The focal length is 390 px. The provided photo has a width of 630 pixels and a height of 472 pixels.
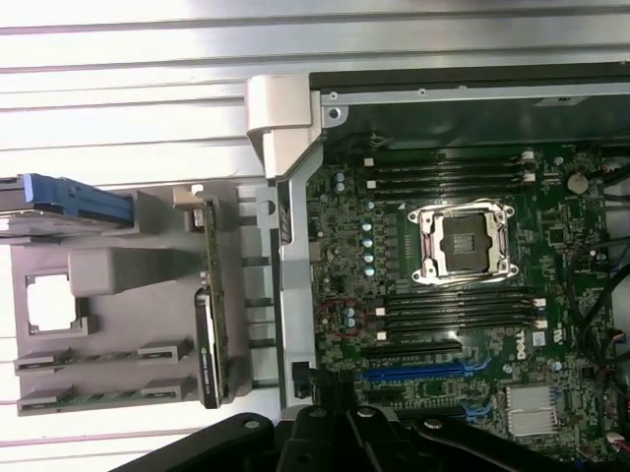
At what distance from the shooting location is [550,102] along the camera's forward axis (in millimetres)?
252

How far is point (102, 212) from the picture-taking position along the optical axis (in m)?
0.29

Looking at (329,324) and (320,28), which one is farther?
(320,28)

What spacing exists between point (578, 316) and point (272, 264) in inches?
11.41

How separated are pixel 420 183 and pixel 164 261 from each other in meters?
0.24

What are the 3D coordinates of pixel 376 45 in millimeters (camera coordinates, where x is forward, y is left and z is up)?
(388, -63, 197)

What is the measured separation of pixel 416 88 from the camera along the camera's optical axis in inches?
8.51

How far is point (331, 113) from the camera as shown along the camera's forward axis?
0.22 metres

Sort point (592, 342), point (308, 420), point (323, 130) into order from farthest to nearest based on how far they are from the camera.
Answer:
point (592, 342), point (323, 130), point (308, 420)

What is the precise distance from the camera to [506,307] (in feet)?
1.19

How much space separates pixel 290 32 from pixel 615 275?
1.261 ft

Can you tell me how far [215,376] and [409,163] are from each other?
25.0cm

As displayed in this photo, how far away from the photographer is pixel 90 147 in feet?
1.24

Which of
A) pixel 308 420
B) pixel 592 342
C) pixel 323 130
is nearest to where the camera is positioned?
pixel 308 420

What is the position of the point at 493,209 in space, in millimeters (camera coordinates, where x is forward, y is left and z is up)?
(365, -170, 29)

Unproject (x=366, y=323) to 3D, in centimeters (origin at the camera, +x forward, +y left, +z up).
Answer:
(36.1, -4.9, -7.7)

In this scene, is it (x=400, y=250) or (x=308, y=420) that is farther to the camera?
(x=400, y=250)

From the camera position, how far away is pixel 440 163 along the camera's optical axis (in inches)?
14.34

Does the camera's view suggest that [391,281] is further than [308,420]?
Yes

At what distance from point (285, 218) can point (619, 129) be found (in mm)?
304

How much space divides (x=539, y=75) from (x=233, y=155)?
0.867 ft

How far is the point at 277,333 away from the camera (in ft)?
1.13

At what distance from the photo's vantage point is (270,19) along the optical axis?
0.39 meters
